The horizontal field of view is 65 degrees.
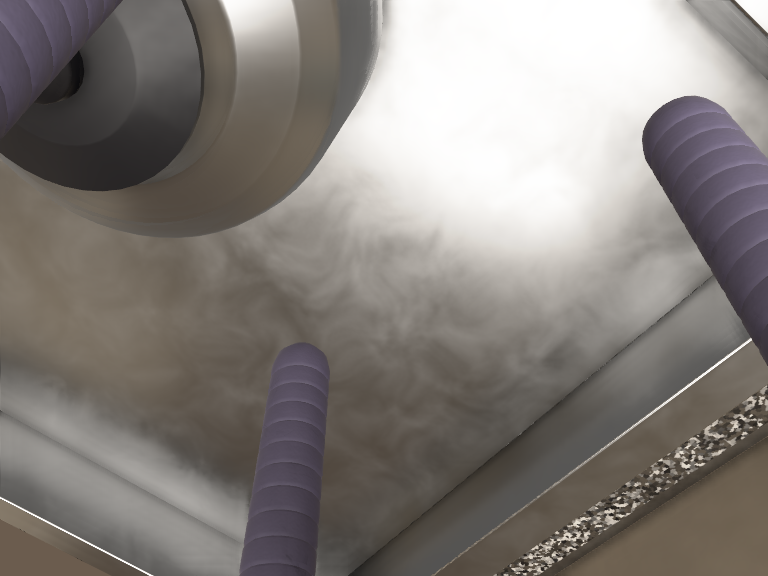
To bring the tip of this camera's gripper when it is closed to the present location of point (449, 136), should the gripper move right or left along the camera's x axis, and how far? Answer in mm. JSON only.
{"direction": "right", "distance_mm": 50}

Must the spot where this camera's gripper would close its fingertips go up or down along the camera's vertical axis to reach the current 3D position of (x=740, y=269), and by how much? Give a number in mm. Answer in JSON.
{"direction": "down", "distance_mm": 24}

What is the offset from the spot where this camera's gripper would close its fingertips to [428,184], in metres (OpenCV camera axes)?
(0.036, -0.050, 0.307)

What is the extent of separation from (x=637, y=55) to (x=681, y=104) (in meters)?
0.315

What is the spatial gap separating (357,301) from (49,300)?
0.274 meters

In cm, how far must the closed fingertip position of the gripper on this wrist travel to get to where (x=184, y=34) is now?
11.1

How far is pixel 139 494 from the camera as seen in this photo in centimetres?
62.6

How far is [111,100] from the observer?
21.2 centimetres

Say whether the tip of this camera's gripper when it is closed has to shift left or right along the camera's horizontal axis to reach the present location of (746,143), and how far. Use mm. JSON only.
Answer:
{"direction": "right", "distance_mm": 68}

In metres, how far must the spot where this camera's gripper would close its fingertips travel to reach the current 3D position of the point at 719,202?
0.072

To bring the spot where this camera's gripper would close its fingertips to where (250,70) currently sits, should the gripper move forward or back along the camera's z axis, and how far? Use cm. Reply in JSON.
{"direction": "forward", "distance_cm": 9.6}

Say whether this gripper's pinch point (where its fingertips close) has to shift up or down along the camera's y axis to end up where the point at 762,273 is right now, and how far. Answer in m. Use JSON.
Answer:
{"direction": "down", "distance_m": 0.025}

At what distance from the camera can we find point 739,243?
0.093 m

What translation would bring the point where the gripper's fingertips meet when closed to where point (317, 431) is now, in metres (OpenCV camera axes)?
(-0.014, 0.064, 0.017)

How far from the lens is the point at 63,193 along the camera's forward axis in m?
0.276

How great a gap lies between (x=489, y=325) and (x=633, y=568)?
161.2 cm

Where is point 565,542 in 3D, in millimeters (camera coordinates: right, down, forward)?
(186, 261, 615)

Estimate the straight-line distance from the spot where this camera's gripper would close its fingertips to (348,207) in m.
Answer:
0.324

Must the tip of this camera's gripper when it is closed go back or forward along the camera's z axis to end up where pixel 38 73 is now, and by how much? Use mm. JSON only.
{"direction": "back", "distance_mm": 72}

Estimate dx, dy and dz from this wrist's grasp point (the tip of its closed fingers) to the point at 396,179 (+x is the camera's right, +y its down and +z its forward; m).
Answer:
(0.012, -0.054, 0.308)
